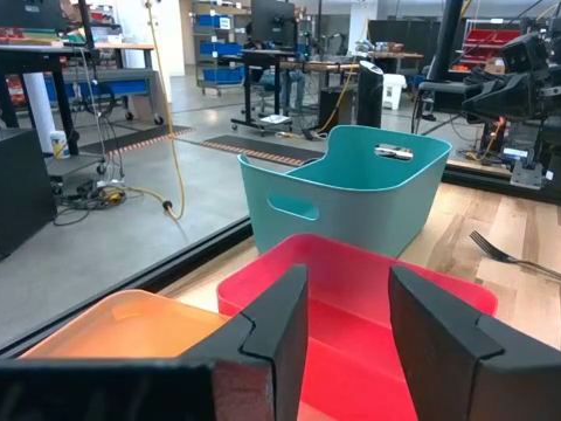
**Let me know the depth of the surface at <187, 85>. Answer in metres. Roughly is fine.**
5.8

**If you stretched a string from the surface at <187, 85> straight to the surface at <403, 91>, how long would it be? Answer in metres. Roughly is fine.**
3.3

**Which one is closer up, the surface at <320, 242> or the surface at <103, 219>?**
surface at <320, 242>

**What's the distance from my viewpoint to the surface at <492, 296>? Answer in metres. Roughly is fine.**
0.3

